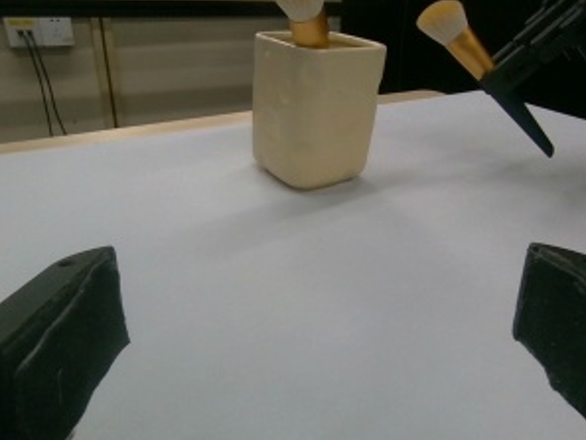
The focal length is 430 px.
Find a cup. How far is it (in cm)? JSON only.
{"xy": [314, 83], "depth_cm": 29.9}
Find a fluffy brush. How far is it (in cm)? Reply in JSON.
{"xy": [442, 22], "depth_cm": 33.3}
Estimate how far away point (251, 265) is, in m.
0.26
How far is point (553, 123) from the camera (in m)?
0.56
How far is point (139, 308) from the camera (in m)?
0.23
